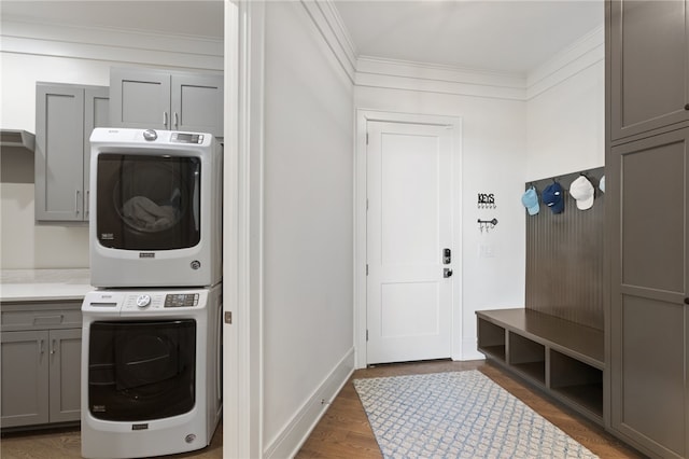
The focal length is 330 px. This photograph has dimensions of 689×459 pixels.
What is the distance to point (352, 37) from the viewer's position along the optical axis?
2.73 metres

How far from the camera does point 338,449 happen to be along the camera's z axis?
191cm

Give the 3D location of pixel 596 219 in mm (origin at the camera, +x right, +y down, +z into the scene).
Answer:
(1957, -79, 2570)

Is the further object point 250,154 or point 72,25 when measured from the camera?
point 72,25

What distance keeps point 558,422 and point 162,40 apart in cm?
398

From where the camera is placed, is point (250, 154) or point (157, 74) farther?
point (157, 74)

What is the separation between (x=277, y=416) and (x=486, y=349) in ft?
7.18

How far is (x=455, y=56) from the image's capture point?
303cm

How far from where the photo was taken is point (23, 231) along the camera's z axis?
2.46 m

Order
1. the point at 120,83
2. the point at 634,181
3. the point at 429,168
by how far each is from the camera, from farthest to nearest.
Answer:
the point at 429,168 → the point at 120,83 → the point at 634,181

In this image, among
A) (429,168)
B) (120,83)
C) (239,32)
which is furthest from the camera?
(429,168)

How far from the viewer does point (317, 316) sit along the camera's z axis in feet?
7.27

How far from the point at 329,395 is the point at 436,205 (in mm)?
1939

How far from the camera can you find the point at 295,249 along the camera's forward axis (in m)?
1.93

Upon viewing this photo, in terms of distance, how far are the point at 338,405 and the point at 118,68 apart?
2.83 metres

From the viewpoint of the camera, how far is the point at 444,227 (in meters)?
3.23

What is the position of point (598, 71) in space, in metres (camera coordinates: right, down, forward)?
(2.01, -1.25, 2.63)

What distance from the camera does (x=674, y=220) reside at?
5.22ft

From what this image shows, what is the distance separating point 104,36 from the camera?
8.38 feet

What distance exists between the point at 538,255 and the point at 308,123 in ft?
8.33

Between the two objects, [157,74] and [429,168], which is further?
[429,168]

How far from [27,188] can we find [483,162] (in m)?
3.85

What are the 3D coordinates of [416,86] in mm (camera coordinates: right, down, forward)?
(684, -1364, 3170)
